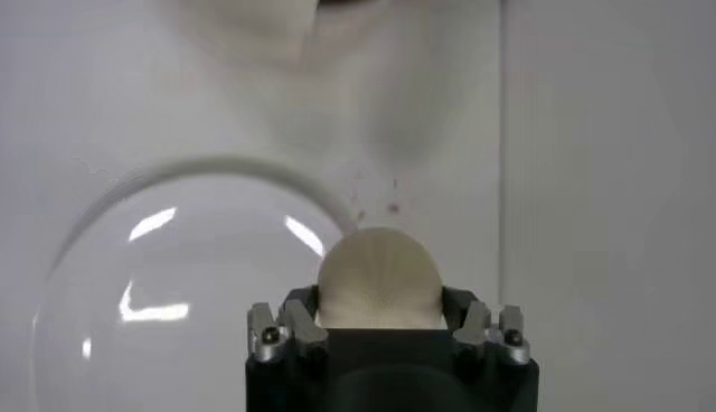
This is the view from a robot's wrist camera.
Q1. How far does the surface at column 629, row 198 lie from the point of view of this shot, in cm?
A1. approx. 53.3 cm

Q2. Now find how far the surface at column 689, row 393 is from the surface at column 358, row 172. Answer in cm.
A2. approx. 60.6 cm

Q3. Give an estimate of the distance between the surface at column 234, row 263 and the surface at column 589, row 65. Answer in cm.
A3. approx. 54.7 cm

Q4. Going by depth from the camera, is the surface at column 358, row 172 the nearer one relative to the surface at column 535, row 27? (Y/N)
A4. Y

